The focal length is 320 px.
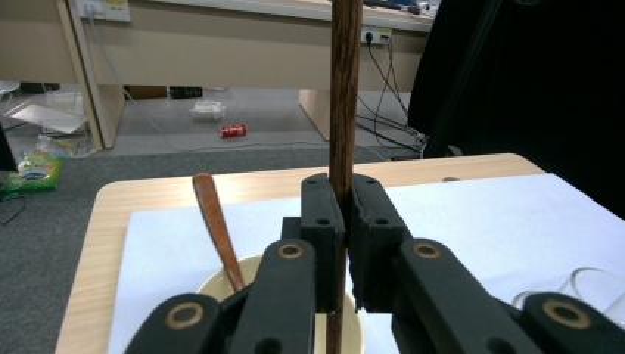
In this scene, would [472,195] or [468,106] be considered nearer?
[472,195]

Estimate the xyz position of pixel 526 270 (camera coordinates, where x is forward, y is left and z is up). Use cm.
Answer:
(38.8, -26.4, -11.4)

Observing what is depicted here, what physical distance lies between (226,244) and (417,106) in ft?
5.54

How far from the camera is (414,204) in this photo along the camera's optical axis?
460 mm

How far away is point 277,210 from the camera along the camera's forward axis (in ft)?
1.33

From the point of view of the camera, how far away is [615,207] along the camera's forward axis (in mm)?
1084

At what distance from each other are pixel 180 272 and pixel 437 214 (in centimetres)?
33.6

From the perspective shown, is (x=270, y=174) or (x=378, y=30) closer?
(x=270, y=174)

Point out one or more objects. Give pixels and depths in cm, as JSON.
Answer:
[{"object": "cream bowl", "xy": [351, 334], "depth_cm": 22.8}, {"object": "brown spoon", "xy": [217, 227], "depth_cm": 24.7}, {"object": "wooden table", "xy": [96, 244], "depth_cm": 34.8}, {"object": "dark wooden stick", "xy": [344, 89], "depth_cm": 8.9}]

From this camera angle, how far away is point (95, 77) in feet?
4.44

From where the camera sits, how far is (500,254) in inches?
15.85

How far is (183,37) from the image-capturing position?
53.83 inches

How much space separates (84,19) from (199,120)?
79.5cm

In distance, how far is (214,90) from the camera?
7.650 feet

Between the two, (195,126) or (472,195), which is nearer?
(472,195)

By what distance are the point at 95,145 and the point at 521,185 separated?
170.6cm

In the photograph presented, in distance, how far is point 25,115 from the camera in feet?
5.08

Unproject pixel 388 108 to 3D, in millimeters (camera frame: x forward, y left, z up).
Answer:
(2499, -602, 541)
